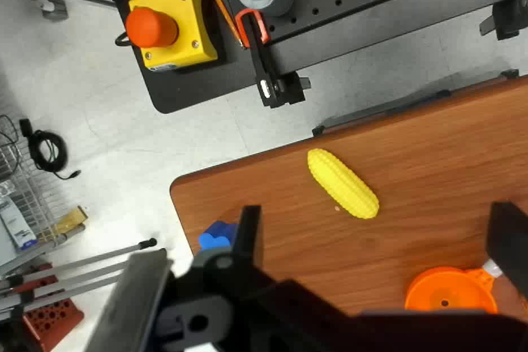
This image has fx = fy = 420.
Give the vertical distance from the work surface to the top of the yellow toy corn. It reaches 1.2 inches.
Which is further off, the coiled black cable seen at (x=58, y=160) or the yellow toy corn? The coiled black cable is farther.
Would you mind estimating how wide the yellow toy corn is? That'd be about 1.3 inches.
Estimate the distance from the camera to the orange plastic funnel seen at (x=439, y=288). I'd estimate 17.6 inches.
